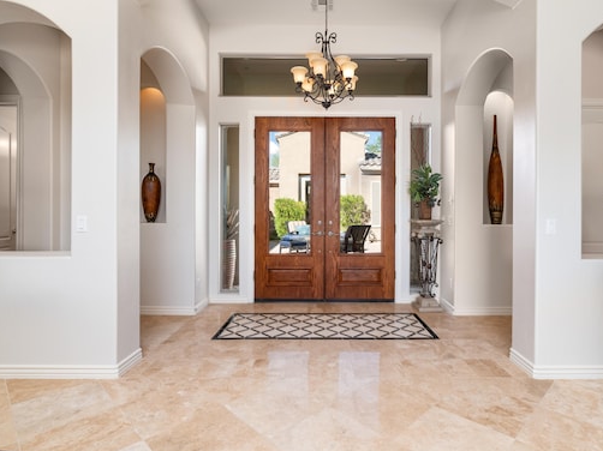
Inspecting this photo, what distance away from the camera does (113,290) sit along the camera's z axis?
10.4 ft

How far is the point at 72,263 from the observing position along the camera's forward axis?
10.5 ft

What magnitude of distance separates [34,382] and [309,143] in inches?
149

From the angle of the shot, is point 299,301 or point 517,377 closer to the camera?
point 517,377

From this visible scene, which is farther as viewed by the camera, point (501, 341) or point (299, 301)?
point (299, 301)

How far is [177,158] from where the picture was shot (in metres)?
4.97

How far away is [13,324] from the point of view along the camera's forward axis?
10.7 feet

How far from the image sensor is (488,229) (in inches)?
195

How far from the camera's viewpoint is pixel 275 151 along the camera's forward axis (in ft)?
18.1

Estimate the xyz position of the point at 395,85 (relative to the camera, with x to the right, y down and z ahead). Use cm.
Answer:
(125, -185, 541)

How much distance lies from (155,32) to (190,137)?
1.32 meters

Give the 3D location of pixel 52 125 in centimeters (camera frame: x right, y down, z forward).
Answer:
(-259, -105, 447)

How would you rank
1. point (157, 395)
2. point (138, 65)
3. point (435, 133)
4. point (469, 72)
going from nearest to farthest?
point (157, 395) → point (138, 65) → point (469, 72) → point (435, 133)

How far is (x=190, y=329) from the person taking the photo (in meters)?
4.45

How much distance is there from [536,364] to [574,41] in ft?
7.98

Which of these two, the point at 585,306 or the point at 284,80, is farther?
the point at 284,80

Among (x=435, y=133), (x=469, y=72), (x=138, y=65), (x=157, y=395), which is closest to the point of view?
(x=157, y=395)

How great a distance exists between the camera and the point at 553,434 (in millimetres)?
2307

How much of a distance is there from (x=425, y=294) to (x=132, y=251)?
3520mm

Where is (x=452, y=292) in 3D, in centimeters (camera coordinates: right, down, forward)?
(183, 80, 501)

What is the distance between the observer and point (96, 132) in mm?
3156

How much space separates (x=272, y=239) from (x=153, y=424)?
3.22 metres

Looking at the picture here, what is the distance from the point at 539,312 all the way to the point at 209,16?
481 cm
